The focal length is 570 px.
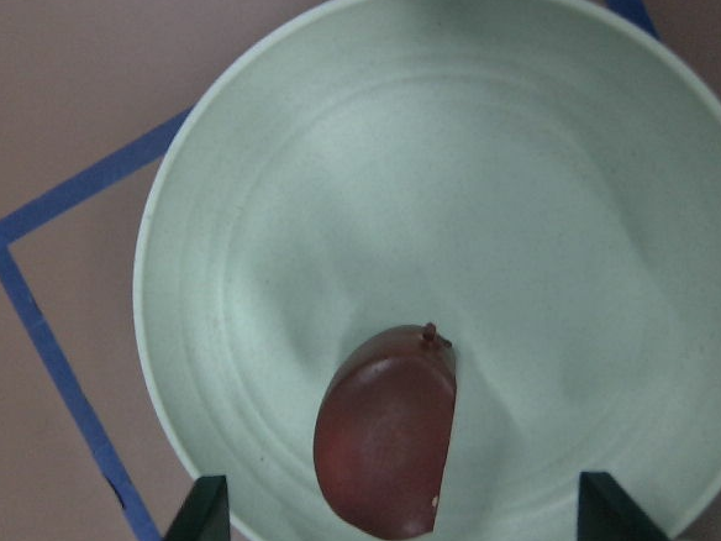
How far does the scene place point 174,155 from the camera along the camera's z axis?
182mm

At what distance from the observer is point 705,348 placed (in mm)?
179

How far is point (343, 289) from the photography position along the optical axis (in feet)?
0.67

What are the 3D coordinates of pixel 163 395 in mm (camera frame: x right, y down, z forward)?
(-67, 43, 194)

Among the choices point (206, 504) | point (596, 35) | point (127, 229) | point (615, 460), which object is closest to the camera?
point (206, 504)

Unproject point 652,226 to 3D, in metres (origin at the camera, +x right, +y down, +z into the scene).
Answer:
(0.093, -0.014, 0.184)

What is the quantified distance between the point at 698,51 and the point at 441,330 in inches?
4.80

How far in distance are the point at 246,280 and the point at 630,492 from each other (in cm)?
14.8

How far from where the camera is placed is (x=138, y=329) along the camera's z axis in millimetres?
190

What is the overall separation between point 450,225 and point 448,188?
0.01 meters

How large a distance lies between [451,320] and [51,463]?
0.17 metres

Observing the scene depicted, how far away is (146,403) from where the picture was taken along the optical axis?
0.733 ft

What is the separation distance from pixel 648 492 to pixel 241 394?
0.14 metres

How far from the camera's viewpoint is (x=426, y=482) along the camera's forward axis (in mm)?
169

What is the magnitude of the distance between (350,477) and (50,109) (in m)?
0.17

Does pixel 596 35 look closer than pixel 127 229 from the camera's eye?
Yes

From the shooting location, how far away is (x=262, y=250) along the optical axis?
0.669ft

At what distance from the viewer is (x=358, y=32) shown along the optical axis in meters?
0.18

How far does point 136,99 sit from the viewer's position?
0.689 ft

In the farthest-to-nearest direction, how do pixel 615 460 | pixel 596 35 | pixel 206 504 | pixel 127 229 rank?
1. pixel 127 229
2. pixel 615 460
3. pixel 596 35
4. pixel 206 504

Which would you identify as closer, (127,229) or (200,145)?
(200,145)

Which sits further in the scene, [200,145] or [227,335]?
[227,335]

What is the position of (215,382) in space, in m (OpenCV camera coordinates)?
(-0.052, 0.040, 0.204)
